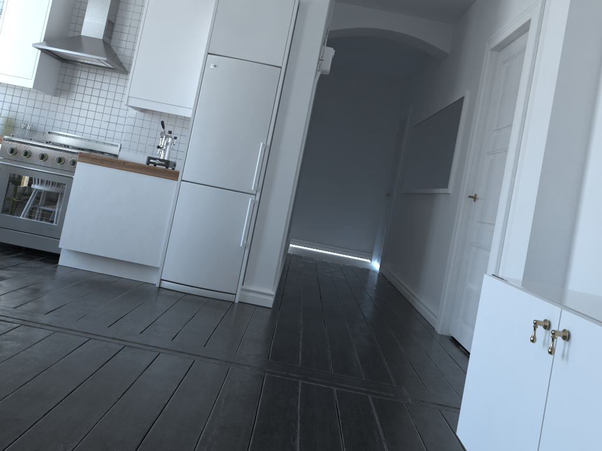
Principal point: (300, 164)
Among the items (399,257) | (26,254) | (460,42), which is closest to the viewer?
(26,254)

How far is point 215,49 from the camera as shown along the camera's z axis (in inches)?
156

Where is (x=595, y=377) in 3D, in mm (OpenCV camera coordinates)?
(675, 489, 1185)

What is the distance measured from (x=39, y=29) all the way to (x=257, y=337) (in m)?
3.27

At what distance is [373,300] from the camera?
5022mm

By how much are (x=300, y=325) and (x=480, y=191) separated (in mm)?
1751

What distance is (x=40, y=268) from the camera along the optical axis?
376cm

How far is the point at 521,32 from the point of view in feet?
12.3

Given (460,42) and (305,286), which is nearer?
(305,286)

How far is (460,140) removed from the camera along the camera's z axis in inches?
185

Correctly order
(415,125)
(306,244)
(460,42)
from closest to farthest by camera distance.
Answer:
(460,42) < (415,125) < (306,244)

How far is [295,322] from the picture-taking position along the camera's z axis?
3.62 meters

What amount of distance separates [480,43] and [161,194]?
3.08 m

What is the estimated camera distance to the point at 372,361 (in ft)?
10.1

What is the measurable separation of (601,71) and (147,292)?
122 inches

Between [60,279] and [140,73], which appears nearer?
[60,279]

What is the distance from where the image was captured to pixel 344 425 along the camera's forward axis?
212 centimetres

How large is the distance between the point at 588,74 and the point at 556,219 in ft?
2.38

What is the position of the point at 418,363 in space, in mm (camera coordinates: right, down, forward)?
(725, 1237, 3199)

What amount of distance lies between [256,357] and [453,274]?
80.9 inches

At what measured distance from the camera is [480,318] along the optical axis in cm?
194

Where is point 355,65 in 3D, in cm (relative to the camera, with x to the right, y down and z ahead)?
(89, -161, 846)

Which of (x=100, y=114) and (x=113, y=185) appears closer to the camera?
(x=113, y=185)
